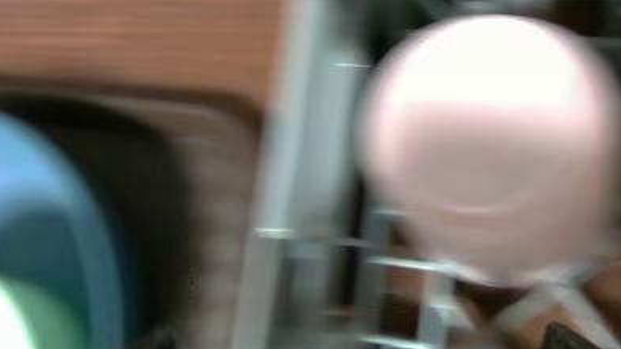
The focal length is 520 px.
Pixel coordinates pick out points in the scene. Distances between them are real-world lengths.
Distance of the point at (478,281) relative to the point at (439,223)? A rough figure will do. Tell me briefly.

roughly 9 centimeters

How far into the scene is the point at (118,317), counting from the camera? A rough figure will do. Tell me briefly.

Close to 20 centimeters.

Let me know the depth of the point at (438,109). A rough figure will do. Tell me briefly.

About 12 centimeters from the camera.

